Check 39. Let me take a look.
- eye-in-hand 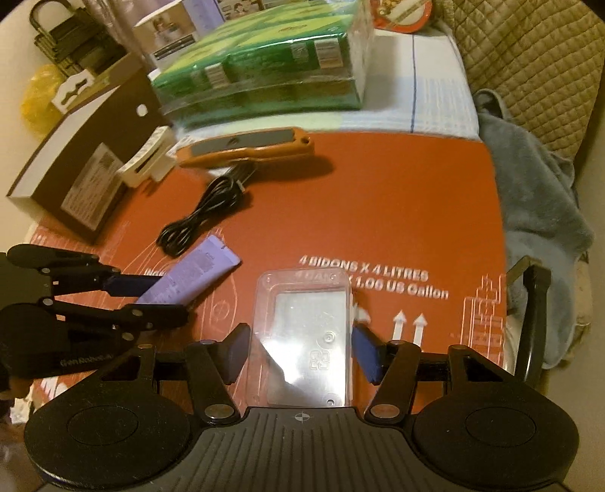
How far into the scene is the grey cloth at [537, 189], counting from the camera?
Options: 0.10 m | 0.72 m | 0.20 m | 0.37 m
0.37 m
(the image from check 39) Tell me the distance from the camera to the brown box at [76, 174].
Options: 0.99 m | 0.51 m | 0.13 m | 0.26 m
0.26 m
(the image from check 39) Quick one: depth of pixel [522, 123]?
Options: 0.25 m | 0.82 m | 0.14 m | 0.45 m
0.45 m
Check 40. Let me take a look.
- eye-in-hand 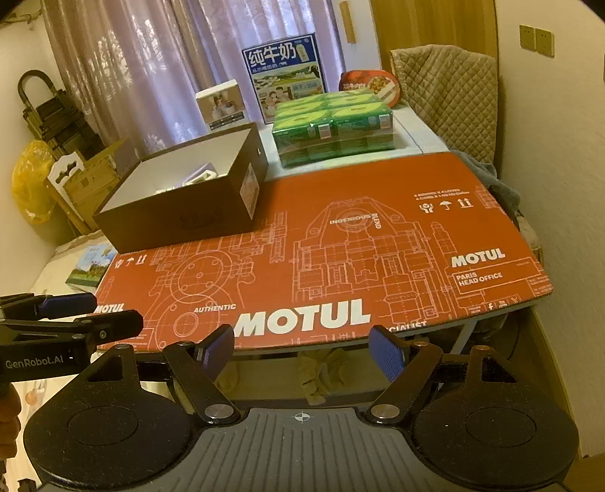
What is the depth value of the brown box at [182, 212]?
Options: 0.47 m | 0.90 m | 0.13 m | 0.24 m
0.47 m
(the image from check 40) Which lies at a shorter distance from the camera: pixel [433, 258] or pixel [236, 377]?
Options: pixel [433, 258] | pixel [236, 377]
pixel [433, 258]
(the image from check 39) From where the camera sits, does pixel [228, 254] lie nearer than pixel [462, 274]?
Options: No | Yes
No
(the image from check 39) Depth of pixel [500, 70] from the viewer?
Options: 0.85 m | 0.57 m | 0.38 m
0.38 m
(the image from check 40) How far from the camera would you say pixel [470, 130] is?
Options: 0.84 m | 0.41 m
0.84 m
